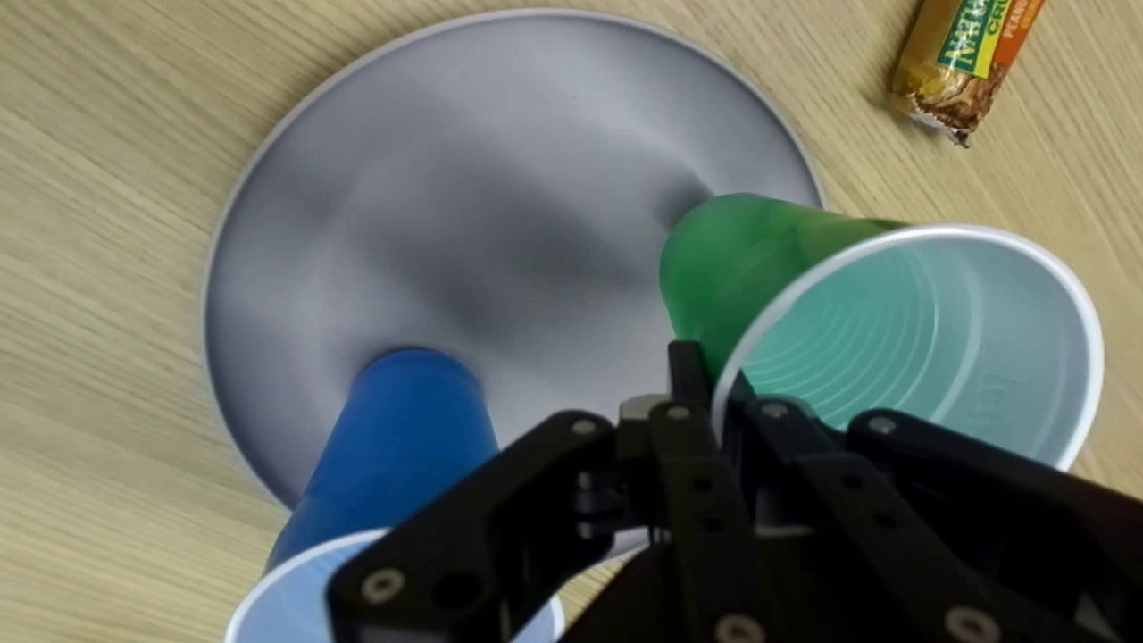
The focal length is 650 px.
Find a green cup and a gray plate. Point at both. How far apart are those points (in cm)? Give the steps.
Green cup: pixel (867, 313), depth ≈ 21.1 cm
Gray plate: pixel (466, 190), depth ≈ 25.2 cm
Gap in the image plane ≈ 14.5 cm
Depth gap = 25.2 − 21.1 = 4.1 cm
Distance = √(gap in the image plane² + depth gap²) = √(14.5² + 4.1²) = 15.1 cm
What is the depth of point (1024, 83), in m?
0.295
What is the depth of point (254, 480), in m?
0.290
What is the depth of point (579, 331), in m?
0.290
